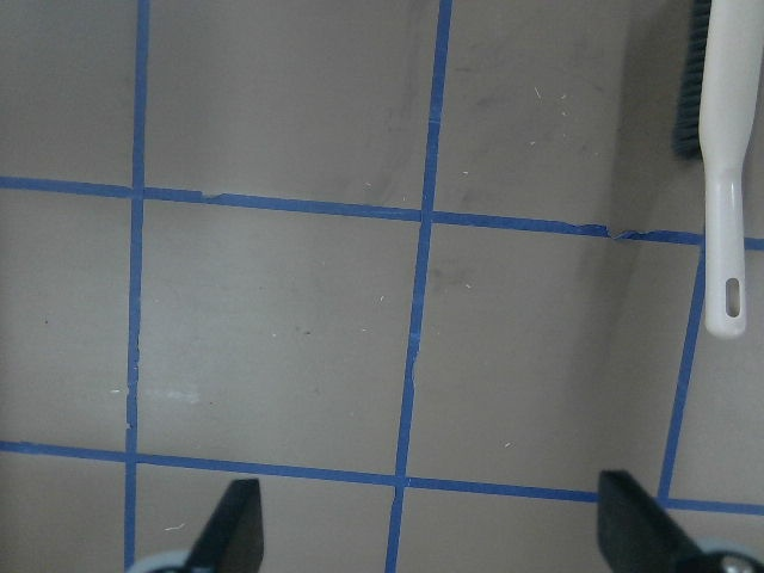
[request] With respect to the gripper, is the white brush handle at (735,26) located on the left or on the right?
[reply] Right
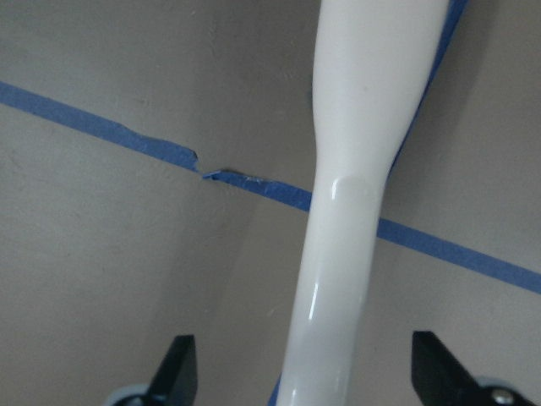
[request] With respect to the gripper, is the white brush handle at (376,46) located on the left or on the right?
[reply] Right
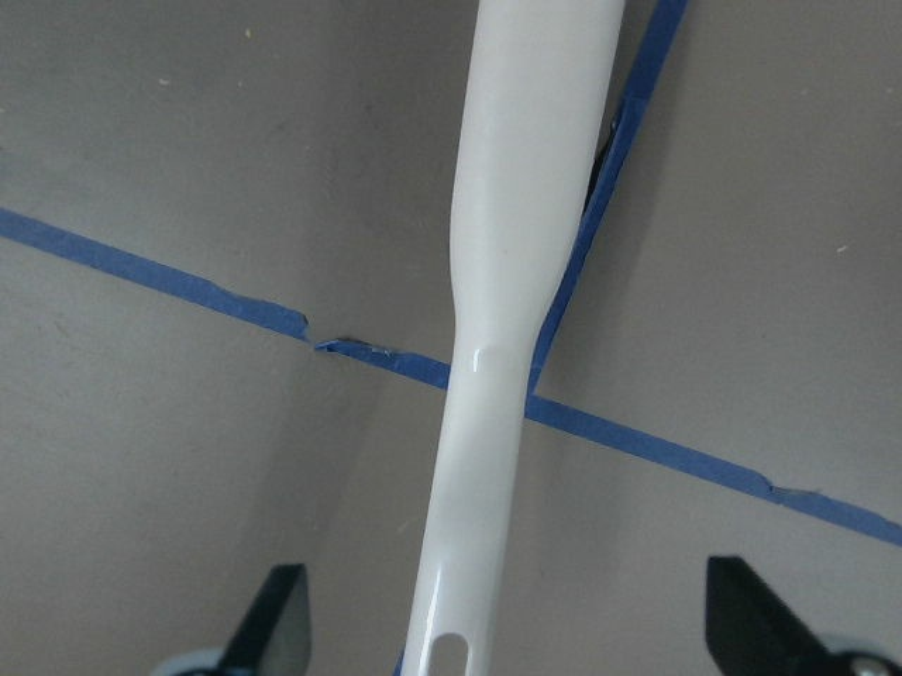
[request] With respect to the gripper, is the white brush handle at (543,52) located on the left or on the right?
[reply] Right
